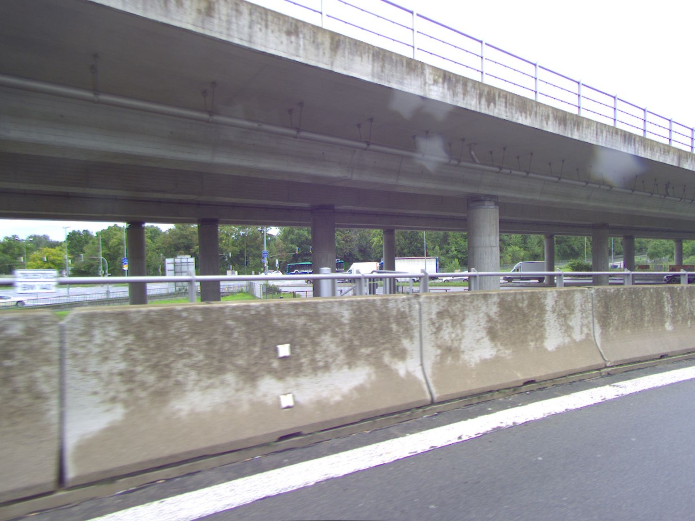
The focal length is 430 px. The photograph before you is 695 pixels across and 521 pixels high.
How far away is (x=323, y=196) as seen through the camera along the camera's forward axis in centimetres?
2059

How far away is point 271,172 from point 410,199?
13245 mm

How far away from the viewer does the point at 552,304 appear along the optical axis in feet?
17.8

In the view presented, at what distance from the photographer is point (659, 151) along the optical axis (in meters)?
16.3

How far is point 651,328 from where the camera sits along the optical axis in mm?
6536

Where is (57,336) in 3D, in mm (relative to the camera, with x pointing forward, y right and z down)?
(30368, -20944, 5265)

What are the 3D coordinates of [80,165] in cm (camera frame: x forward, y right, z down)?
(1465, -928, -318)

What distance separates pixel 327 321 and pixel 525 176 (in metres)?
16.0

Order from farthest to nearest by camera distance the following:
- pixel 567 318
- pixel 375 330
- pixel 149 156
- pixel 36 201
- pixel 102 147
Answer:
pixel 36 201 → pixel 149 156 → pixel 102 147 → pixel 567 318 → pixel 375 330

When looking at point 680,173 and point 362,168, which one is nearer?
point 362,168

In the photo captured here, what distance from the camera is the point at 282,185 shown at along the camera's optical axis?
19.3 meters

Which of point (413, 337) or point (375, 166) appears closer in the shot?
point (413, 337)

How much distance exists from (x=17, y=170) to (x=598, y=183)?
2144cm

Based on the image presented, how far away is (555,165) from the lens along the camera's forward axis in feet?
57.9

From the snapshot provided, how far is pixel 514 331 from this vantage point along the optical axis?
5007mm

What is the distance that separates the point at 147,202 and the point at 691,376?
23.8 m

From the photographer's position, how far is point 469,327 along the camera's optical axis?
4644 mm

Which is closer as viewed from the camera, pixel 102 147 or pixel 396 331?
pixel 396 331

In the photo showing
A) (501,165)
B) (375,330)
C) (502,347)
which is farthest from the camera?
(501,165)

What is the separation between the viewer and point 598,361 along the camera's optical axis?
5.65m

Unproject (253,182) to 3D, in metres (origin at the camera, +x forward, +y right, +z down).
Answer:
(18.49, -4.09, -3.27)

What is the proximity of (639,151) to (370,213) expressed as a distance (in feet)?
62.1

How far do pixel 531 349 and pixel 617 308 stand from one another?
197 centimetres
